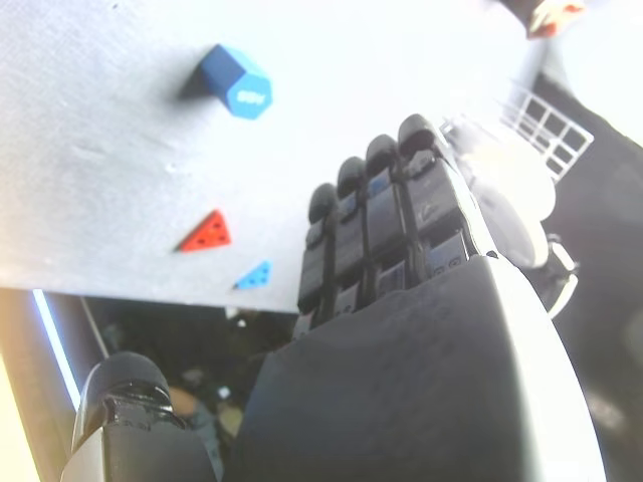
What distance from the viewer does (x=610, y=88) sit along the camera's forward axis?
48.9 cm

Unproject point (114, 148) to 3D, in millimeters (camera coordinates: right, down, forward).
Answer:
(-146, -69, 209)

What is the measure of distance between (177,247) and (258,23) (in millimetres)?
202

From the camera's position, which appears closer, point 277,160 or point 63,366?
point 277,160

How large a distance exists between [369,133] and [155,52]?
9.12 inches

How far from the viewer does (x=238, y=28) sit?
0.667 feet

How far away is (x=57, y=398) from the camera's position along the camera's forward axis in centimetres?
44.1

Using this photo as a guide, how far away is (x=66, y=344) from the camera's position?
51.0cm

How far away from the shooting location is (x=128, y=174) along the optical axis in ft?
0.75

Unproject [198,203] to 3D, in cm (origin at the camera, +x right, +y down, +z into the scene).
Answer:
(-12.7, -4.7, 28.9)

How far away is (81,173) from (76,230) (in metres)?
0.05

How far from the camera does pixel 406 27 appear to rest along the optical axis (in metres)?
0.29

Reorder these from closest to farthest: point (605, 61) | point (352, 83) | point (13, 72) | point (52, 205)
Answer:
1. point (13, 72)
2. point (52, 205)
3. point (352, 83)
4. point (605, 61)

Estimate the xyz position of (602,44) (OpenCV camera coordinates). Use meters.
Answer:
(0.362, -0.297, 0.452)

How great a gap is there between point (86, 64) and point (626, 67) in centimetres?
61.9

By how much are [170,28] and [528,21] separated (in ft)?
1.06

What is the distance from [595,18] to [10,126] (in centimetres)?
63.1

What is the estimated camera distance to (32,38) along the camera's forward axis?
147 millimetres

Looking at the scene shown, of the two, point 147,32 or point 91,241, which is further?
point 91,241

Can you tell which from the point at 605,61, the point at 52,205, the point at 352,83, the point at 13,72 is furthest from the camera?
the point at 605,61

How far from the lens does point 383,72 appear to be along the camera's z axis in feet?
1.04

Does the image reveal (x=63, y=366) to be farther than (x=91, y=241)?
Yes

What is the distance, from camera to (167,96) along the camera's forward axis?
20.7cm
